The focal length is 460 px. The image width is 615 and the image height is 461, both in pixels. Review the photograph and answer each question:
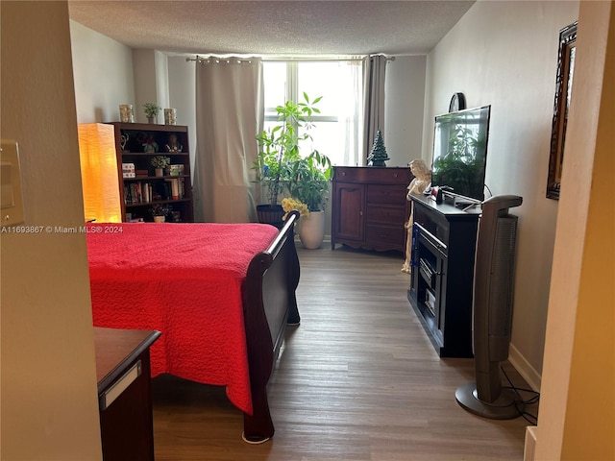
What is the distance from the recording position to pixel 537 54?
245cm

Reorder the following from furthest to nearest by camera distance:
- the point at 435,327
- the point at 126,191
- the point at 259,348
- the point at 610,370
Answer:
the point at 126,191
the point at 435,327
the point at 259,348
the point at 610,370

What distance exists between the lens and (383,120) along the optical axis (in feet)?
18.6

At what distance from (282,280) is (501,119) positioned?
174 cm

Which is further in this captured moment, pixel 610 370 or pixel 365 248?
pixel 365 248

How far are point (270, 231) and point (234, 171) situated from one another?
9.50ft

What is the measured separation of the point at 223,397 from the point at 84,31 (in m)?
3.83

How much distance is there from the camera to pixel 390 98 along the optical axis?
5707 mm

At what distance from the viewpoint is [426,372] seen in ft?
8.54

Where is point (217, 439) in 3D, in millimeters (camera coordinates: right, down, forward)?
(-395, 919, 2016)

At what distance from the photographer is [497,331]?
2193mm

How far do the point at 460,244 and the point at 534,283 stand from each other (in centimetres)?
44

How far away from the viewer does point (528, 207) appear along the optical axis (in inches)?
100

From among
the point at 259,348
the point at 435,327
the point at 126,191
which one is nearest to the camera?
the point at 259,348

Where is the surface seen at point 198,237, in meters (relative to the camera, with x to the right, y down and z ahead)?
(-0.66, 0.04, 2.78)

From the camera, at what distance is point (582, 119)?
0.79 m

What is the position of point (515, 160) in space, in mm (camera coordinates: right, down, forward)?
(1237, -414, 2727)

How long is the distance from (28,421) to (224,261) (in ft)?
4.90

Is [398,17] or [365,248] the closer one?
[398,17]

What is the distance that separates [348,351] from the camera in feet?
9.40

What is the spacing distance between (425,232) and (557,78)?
1.43m

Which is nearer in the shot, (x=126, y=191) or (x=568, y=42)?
(x=568, y=42)

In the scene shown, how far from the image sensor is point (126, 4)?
371 centimetres
